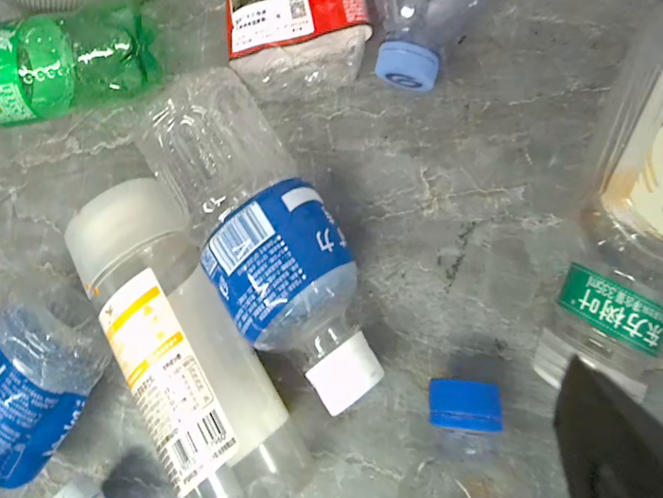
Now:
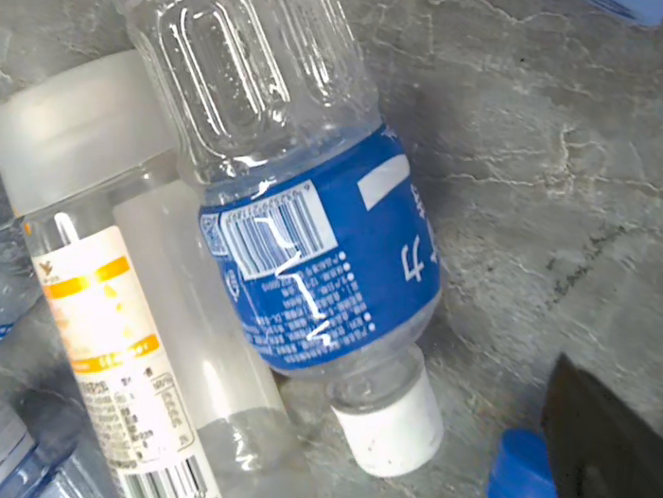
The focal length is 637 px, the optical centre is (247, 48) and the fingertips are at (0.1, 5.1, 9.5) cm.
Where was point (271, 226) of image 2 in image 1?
[237, 232]
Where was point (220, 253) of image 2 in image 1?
[213, 267]
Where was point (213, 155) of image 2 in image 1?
[199, 206]
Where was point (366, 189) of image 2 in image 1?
[288, 200]
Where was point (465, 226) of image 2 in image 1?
[381, 251]
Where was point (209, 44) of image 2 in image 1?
[187, 142]
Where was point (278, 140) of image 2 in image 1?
[234, 187]
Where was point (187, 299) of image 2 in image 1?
[202, 321]
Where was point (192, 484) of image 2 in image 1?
[215, 431]
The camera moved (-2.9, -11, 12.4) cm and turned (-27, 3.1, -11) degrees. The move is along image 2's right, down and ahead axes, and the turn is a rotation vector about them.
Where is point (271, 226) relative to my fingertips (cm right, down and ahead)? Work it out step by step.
Same point in image 1: (237, 232)
Lens distortion: small
Without the rotation = (237, 232) rotated by (27, -3.1, 11) degrees = (197, -81)
Parallax in y = -81 − 226 = -307 px
Pixels from centre = -81 − 48 = -129 px
Depth = (focal length × move down − pixels from centre × move ahead) / parallax = (637 × (-11) − (-129) × 12.4) / (-307) = (-7007 − (-1599.6)) / (-307) = -5407.4 / (-307) = 17.6 cm
Right of the camera ≈ 0.7 cm
Down from the camera ≈ 4.6 cm
Offset = (right, down, depth) − fingertips = (0.7, 4.6, 17.6) − (0.1, 5.1, 9.5) = (0.6, -0.5, 8.1) cm
Would the fingertips close on that exact spot? no
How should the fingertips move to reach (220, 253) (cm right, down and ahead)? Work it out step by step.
Same point in image 1: (213, 267)
Lens distortion: small
Without the rotation = (213, 267) rotated by (27, -3.1, 11) degrees = (169, -53)
Parallax in y = -53 − 253 = -306 px
Pixels from centre = -53 − 48 = -101 px
Depth = (focal length × move down − pixels from centre × move ahead) / parallax = (637 × (-11) − (-101) × 12.4) / (-306) = (-7007 − (-1252.4)) / (-306) = -5754.6 / (-306) = 18.8 cm
Right of the camera ≈ -0.8 cm
Down from the camera ≈ 5.6 cm
Offset = (right, down, depth) − fingertips = (-0.8, 5.6, 18.8) − (0.1, 5.1, 9.5) = (-0.9, 0.5, 9.3) cm
Would the fingertips close on that exact spot? no
